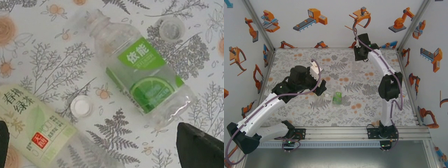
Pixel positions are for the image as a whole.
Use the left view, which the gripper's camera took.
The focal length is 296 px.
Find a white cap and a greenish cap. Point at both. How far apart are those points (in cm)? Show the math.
White cap: at (81, 108), depth ≈ 38.1 cm
Greenish cap: at (172, 28), depth ≈ 39.9 cm
Offset in the image plane ≈ 16.3 cm
Depth offset = 39.9 - 38.1 = 1.8 cm
Distance = √(offset in the image plane² + depth offset²) = √(16.3² + 1.8²) = 16.4 cm
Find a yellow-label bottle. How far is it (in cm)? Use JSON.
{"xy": [39, 132], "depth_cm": 32.0}
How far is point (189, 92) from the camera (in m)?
0.34
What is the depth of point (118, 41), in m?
0.34
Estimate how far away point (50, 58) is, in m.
0.39
